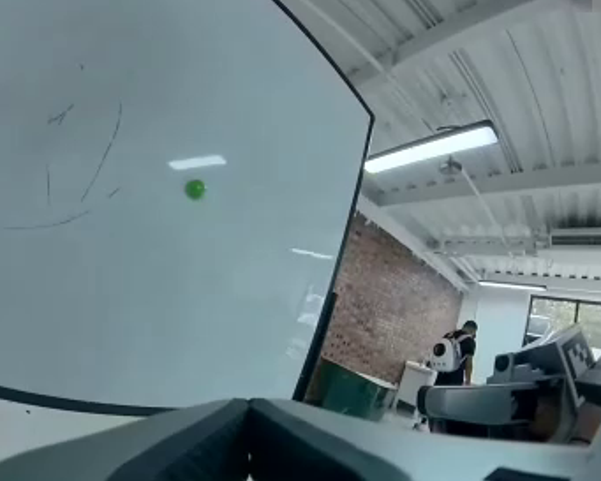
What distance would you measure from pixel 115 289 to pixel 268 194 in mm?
348

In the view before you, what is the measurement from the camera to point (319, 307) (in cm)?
69.1

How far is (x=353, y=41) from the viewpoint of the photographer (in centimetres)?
156.7

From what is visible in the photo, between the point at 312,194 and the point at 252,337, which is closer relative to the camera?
the point at 252,337

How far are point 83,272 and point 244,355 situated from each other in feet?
1.160

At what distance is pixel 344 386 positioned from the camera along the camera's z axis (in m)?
2.784

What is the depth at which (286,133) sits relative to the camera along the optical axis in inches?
22.99

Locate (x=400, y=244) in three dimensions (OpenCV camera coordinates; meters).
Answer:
(1.584, 0.043, 4.176)

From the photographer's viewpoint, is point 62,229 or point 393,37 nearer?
point 62,229

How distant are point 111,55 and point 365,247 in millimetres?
3580

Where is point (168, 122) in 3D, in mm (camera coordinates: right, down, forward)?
(-209, -200, 385)

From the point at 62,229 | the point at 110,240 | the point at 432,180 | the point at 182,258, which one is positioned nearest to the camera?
the point at 62,229

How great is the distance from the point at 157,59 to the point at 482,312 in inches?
247.98

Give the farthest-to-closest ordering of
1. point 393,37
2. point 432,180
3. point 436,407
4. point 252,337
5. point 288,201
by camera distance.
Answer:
point 432,180, point 393,37, point 288,201, point 252,337, point 436,407

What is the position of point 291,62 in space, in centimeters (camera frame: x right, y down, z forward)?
(-0.8, -43.3, 59.2)

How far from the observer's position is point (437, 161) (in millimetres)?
2540

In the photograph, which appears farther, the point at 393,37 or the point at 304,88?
the point at 393,37

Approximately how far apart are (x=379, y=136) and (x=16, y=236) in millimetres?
3023

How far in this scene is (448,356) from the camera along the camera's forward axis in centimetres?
320.7

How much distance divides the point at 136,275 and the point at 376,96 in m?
2.481

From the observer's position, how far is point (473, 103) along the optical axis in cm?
197.6

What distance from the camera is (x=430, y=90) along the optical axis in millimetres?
2011

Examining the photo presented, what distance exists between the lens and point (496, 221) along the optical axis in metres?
3.170
